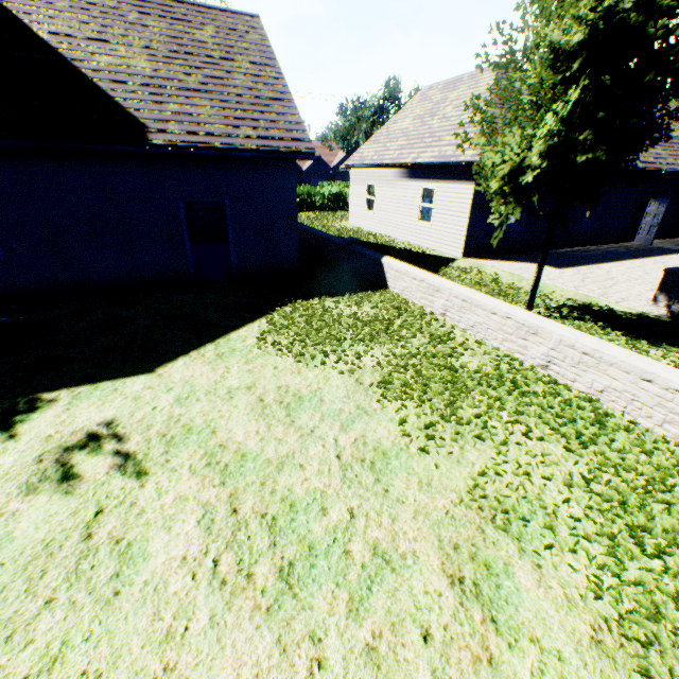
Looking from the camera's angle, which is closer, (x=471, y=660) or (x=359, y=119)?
(x=471, y=660)

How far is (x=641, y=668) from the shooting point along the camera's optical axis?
7.43 feet

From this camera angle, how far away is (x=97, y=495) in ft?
11.1

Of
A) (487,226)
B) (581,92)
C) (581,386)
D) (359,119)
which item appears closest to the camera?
(581,386)

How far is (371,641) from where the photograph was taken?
2.37m

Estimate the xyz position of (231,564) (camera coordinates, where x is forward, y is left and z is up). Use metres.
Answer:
(2.81, 0.89, -1.87)

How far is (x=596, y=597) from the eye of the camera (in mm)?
2633

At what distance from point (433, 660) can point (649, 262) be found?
1739cm

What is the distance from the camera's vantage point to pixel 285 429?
14.1ft

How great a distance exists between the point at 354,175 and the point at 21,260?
16791 mm

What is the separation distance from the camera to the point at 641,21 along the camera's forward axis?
4789 mm

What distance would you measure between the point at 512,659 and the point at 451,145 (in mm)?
15565

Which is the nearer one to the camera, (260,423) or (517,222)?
(260,423)

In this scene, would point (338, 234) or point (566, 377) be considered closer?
point (566, 377)

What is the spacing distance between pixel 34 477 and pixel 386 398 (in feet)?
13.6

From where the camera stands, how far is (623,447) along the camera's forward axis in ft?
13.5

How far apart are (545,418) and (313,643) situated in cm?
379

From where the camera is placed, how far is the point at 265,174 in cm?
943

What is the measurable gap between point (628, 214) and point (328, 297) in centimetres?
1779

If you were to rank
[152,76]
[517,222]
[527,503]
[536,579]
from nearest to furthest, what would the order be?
[536,579] → [527,503] → [152,76] → [517,222]

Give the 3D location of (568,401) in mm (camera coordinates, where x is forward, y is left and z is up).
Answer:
(4855, -3270, -888)

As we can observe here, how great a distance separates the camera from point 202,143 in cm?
838

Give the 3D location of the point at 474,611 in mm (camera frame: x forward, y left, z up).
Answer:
(2547, -1015, -2041)
